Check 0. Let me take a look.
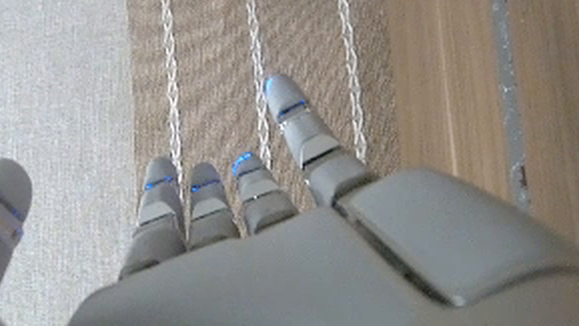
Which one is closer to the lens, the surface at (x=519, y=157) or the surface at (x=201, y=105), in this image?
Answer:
The surface at (x=519, y=157).
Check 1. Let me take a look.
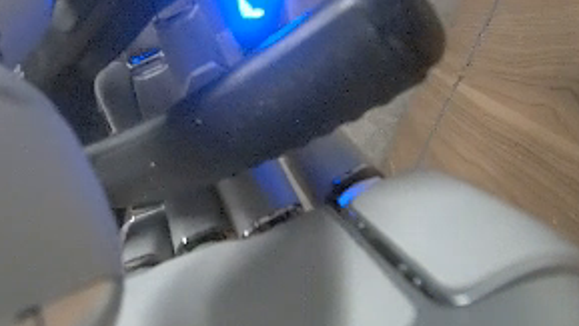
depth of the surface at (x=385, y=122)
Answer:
36.0in.
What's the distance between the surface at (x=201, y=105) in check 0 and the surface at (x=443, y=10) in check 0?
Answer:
10.5in.
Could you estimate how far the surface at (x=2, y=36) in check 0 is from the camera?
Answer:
20.4in.
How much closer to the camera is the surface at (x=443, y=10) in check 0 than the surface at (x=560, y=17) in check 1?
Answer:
5.5in.
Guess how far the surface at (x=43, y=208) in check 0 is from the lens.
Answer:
19.6in.
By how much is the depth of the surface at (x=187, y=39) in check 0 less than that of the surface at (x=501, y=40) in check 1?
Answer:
3.8in.
